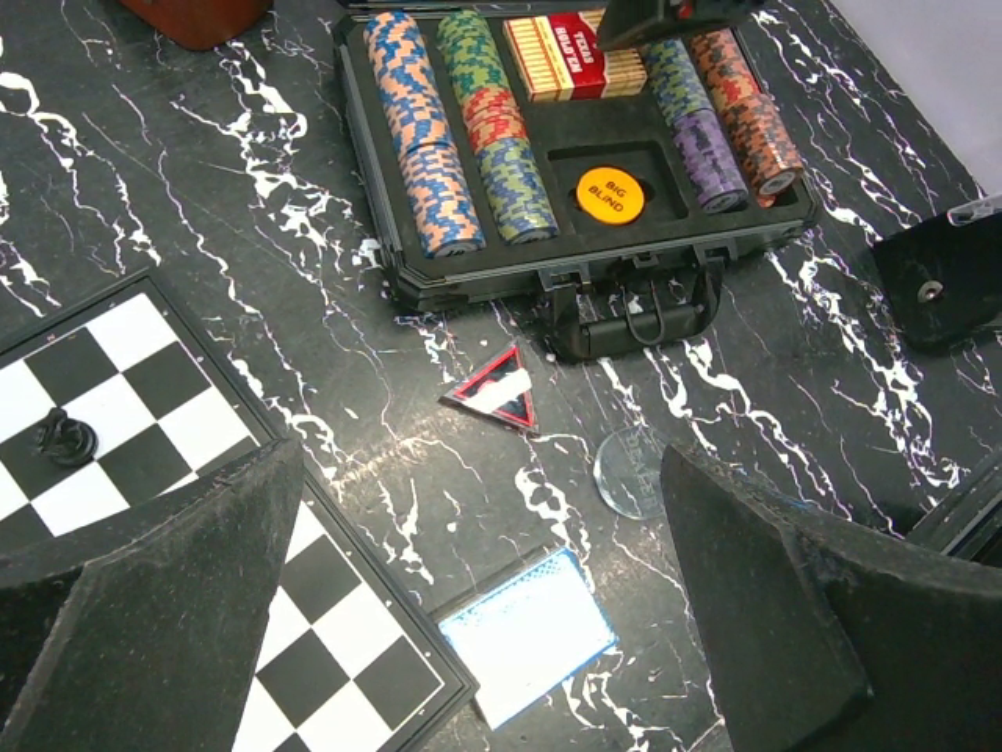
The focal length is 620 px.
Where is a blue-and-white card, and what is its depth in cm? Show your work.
Position in the image: (525, 632)
Edge pixels: (472, 672), (593, 597)
Size in the image = sqrt((593 - 472)^2 + (672 - 597)^2) = 142 px
Physical size: about 8.4 cm
Depth = focal length * physical size / size in the image = 620 * 8.4 / 142 = 36.7 cm
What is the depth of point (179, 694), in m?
0.091
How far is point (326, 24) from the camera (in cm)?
47.4
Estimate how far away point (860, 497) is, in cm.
46.3
